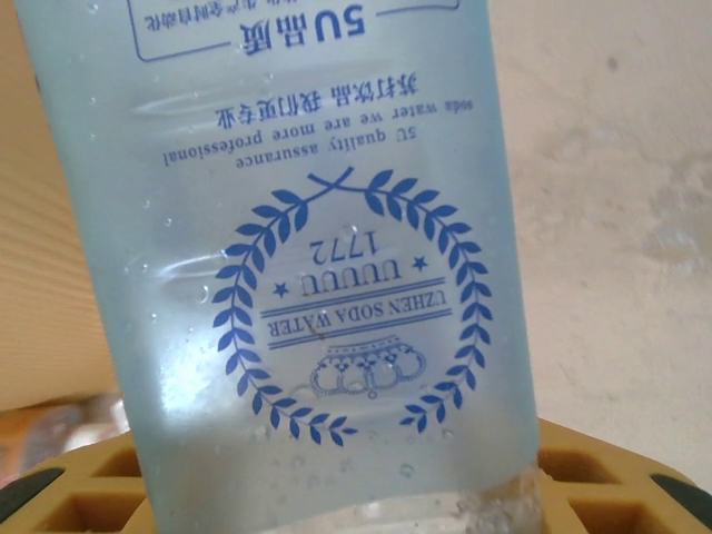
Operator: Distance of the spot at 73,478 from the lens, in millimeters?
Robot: 59 millimeters
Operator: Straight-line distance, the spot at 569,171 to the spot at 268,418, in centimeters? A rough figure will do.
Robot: 28 centimeters
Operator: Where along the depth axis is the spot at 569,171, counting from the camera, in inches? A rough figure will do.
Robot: 11 inches
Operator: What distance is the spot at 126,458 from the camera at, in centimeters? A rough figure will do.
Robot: 7 centimeters
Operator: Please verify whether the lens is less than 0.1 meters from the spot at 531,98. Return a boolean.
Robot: false
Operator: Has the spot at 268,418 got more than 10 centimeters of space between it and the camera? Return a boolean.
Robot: false
